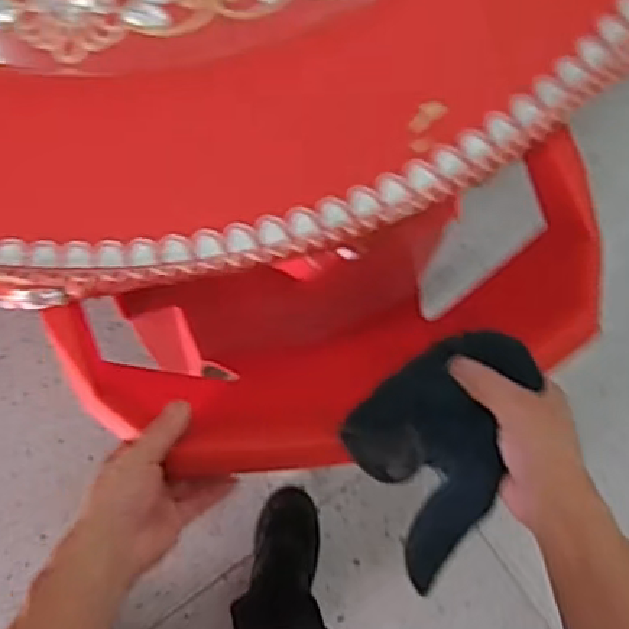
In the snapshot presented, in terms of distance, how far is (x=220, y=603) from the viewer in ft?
4.399

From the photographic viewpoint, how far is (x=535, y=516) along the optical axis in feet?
1.890

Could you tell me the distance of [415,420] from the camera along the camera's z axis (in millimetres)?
598

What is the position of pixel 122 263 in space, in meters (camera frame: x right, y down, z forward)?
(-0.167, -0.044, 0.706)

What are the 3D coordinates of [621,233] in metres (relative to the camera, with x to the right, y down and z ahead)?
(0.531, -0.140, 1.467)

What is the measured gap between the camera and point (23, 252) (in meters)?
0.701

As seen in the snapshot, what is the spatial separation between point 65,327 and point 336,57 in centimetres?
33.7

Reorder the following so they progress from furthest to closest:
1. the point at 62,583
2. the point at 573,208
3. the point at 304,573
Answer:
the point at 304,573
the point at 573,208
the point at 62,583

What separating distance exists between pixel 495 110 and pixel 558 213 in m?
0.113

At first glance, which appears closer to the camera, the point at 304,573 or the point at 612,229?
the point at 304,573

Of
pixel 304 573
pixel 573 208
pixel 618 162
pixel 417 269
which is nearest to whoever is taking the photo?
pixel 573 208

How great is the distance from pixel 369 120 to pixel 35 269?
31.9cm

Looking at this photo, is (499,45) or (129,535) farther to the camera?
(499,45)

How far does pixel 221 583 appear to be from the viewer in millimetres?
1349

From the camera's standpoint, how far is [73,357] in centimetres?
68.9

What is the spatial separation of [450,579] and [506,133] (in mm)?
903

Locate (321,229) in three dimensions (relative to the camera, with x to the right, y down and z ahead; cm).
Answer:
(0.6, -7.5, 73.1)

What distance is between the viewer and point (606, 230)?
147.2cm

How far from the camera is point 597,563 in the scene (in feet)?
1.708

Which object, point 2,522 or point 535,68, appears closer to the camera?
point 535,68

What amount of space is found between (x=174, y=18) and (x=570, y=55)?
0.359 meters

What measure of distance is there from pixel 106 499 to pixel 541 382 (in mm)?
322

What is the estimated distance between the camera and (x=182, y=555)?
137.9cm
